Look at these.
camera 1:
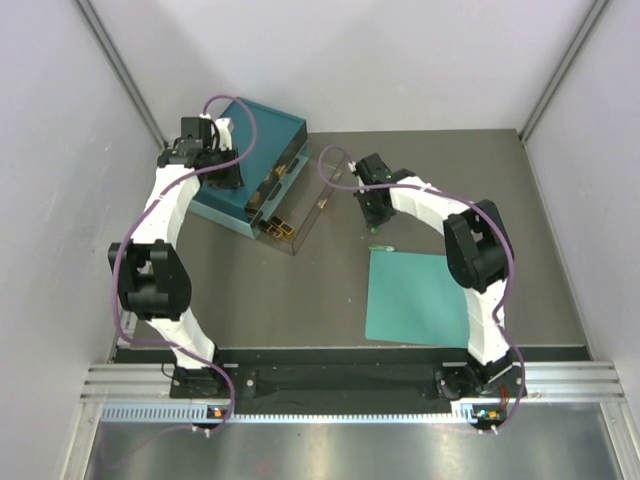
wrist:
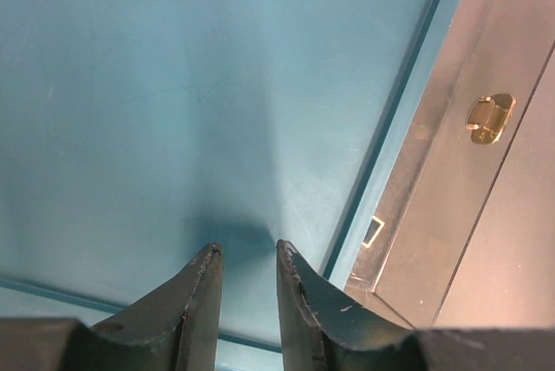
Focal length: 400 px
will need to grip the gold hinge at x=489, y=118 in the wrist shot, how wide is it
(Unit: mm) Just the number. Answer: 26
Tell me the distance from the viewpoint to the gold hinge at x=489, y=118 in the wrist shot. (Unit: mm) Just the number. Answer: 287
